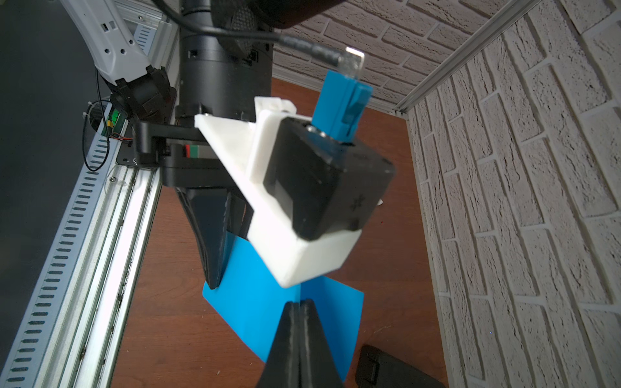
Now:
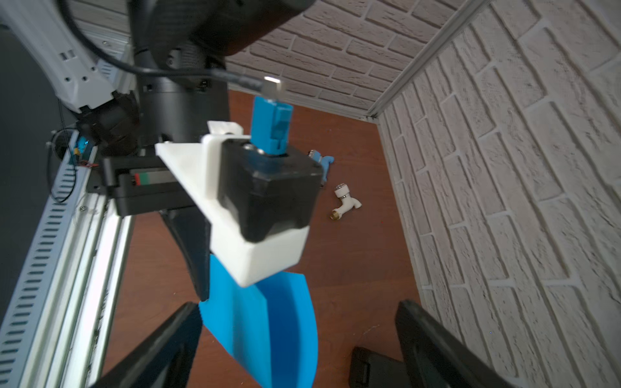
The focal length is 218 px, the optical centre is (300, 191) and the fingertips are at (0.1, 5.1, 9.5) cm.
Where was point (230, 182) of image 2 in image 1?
[288, 167]
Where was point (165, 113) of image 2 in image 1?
[207, 83]
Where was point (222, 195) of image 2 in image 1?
[272, 180]
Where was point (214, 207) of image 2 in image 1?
[260, 193]
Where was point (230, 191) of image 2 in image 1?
[284, 178]
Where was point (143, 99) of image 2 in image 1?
[186, 66]
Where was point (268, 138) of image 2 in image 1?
[338, 121]
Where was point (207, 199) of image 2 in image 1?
[252, 183]
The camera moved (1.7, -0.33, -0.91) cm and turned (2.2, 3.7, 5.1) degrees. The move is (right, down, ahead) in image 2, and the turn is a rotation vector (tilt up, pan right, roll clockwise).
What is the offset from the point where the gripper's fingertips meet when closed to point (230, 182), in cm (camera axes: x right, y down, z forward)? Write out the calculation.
Same point in image 1: (288, 167)
Lens distortion: small
Without the rotation = (288, 167) rotated by (-2.2, -3.7, -5.1) degrees = (272, 177)
Shift in x = 272 - 230 = 42 px
Pixels from centre = 272 - 300 = -28 px
Depth = (focal length · move right - pixels from centre · move ahead) / shift = (218 · 1.7 - (-28) · (-0.91)) / 42 = (370.6 - 25.48) / 42 = 345.12 / 42 = 8.2 cm
Right of the camera = (x - centre x) · depth / focal length = (230 - 300) · 8.2 / 218 = -2.6 cm
Down from the camera = (y - centre y) · depth / focal length = (182 - 191) · 8.2 / 218 = -0.3 cm
From the fingertips = (right, down, depth) - fingertips = (-2.6, -0.3, 8.2) - (0.1, 5.1, 9.5) = (-2.7, -5.4, -1.3) cm
Between the fingers? no
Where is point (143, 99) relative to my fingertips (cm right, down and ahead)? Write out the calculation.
Same point in image 1: (186, 66)
Lens distortion: small, but non-square pixels can throw off triangulation
Estimated depth ≈ 13.3 cm
Right of the camera ≈ -9.6 cm
Down from the camera ≈ -5.2 cm
From the fingertips = (right, down, depth) - fingertips = (-9.6, -5.2, 13.3) - (0.1, 5.1, 9.5) = (-9.7, -10.3, 3.8) cm
Between the fingers? no
